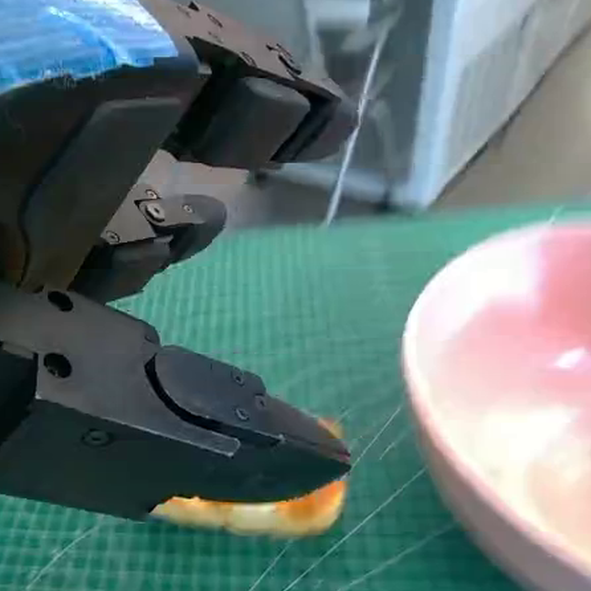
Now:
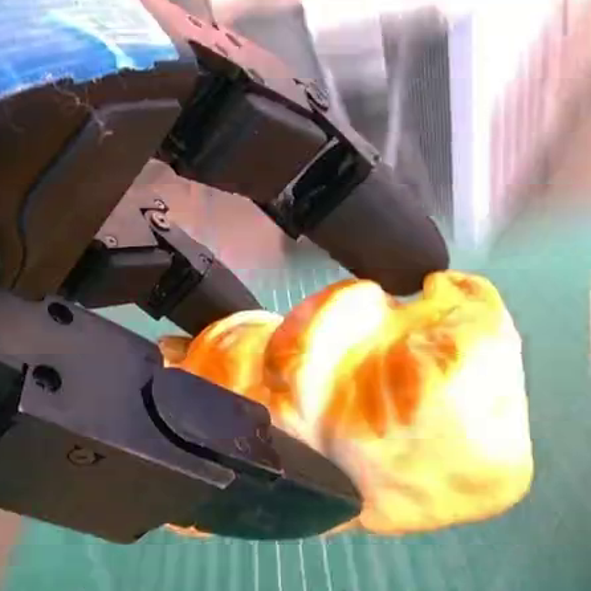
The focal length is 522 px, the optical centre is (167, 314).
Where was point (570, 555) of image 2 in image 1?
[394, 460]
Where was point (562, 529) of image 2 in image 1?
[394, 445]
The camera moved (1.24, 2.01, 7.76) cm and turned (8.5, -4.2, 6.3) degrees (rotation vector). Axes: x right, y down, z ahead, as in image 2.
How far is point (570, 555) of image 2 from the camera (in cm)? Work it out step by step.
In image 1: (394, 460)
Lens distortion: small
With the camera's turn undone = (394, 460) rotated by (-8.5, 4.2, -6.3) degrees = (475, 524)
Shift in x = 475 - 570 = -95 px
Pixels from centre = 475 - 167 = 308 px
Depth = (focal length * move right - pixels from centre * move ahead) / shift = (522 * 1.24 - 308 * 7.76) / (-95) = (647.28 - 2390.08) / (-95) = -1742.8 / (-95) = 18.3 cm
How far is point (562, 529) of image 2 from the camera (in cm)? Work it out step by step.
In image 1: (394, 445)
Lens distortion: small
With the camera's turn undone = (394, 445) rotated by (-8.5, 4.2, -6.3) degrees = (472, 507)
Shift in x = 472 - 562 = -90 px
Pixels from centre = 472 - 167 = 305 px
Depth = (focal length * move right - pixels from centre * move ahead) / shift = (522 * 1.24 - 305 * 7.76) / (-90) = (647.28 - 2366.8) / (-90) = -1719.52 / (-90) = 19.1 cm
